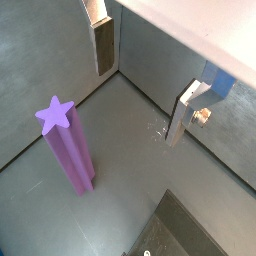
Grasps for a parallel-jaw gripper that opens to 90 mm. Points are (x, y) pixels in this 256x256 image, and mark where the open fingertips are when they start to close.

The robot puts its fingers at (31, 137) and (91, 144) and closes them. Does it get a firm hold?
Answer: Yes

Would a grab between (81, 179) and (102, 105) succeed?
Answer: No

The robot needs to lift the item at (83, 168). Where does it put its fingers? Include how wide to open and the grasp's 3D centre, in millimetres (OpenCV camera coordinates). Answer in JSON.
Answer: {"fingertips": [[40, 150], [87, 117]], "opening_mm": 64, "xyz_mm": [-77, 4, 201]}

